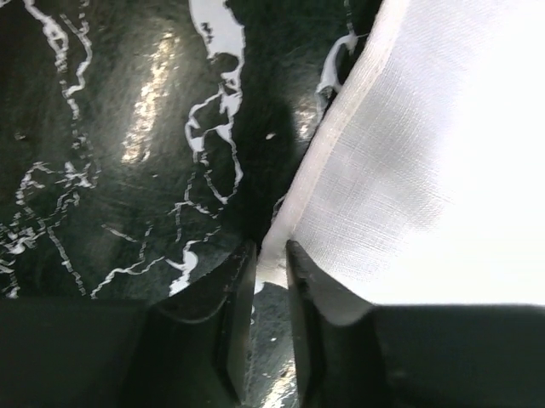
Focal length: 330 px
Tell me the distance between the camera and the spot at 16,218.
5.5 inches

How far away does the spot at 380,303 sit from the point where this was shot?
6.7 inches

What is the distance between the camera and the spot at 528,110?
5.3 inches

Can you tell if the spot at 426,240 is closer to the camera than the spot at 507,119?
Nope

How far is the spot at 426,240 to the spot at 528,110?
2.7 inches

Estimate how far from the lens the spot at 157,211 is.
5.6 inches

